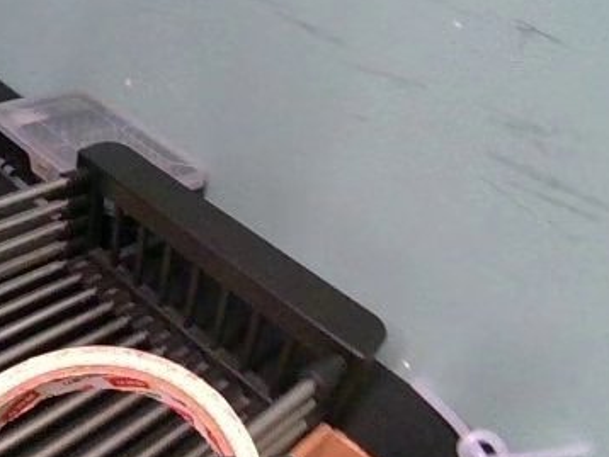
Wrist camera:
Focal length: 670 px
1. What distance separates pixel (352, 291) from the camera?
Approx. 432 mm.
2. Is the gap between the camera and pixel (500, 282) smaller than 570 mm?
Yes.
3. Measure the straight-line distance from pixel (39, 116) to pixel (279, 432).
Approx. 338 mm.
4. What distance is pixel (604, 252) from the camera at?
Approx. 325 mm.
